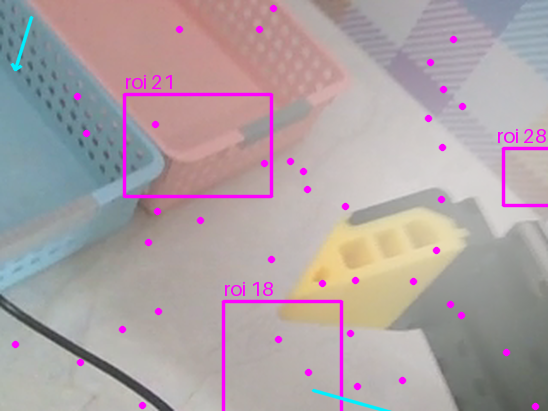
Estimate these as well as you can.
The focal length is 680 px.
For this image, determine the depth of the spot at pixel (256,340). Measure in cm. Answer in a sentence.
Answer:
The camera's distance to the spot at pixel (256,340) comes out to 50.4 centimetres.
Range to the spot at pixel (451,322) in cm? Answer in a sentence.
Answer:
The z-distance from the camera to the spot at pixel (451,322) is 26.2 centimetres.
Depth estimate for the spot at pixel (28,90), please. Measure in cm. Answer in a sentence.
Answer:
The depth of the spot at pixel (28,90) is 55.4 centimetres.
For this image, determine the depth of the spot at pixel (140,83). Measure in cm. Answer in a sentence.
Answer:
From the viewpoint of this photo, the spot at pixel (140,83) is 62.0 centimetres away.
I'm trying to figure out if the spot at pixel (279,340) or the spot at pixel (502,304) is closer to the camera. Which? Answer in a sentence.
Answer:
Between the spot at pixel (279,340) and the spot at pixel (502,304), the one that comes first in depth is the spot at pixel (502,304).
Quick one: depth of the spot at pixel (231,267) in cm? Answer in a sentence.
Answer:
The distance between the lens and the spot at pixel (231,267) is 53.7 centimetres.
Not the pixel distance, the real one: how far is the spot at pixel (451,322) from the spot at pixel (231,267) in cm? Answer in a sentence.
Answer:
As the crow flies, the spot at pixel (451,322) to the spot at pixel (231,267) is 29.3 centimetres.
